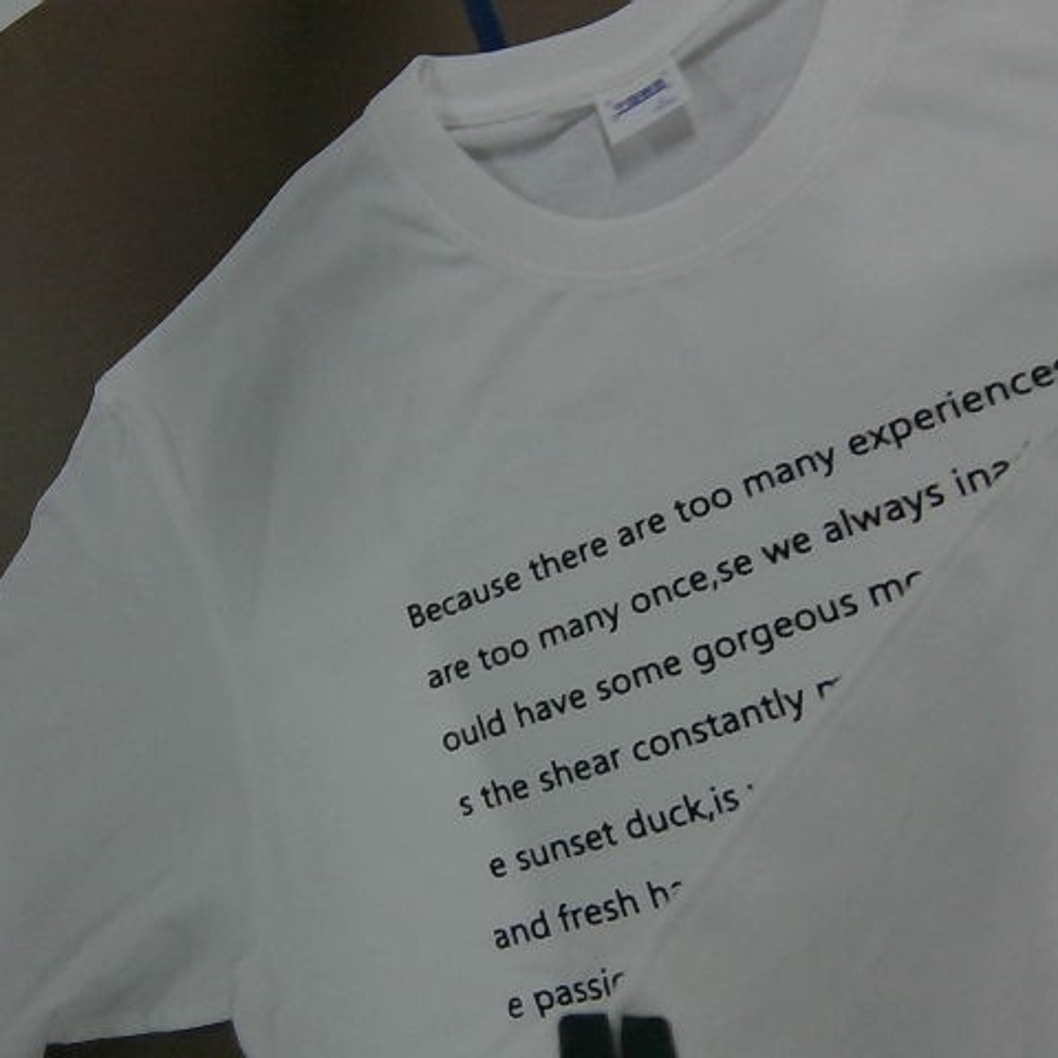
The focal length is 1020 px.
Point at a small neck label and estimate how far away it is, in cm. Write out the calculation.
Location: (640, 104)
Endpoints: (602, 122), (684, 84)
Size in pixels = sqrt((684 - 602)^2 + (122 - 84)^2) = 90 px
Real size ≈ 3.0 cm
Distance from the camera = focal length * real size / size in pixels = 1020 * 3.0 / 90 = 34.0 cm
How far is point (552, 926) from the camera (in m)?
0.34
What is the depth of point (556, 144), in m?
0.36
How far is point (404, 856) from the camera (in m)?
0.36
